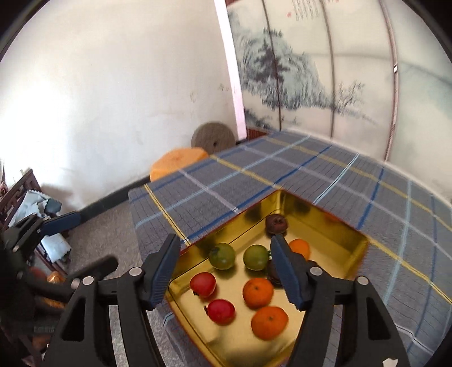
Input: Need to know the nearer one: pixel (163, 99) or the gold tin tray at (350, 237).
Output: gold tin tray at (350, 237)
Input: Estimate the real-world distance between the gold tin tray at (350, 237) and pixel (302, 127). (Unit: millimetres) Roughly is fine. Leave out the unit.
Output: 1221
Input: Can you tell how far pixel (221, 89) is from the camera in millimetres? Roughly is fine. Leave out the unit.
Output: 1538
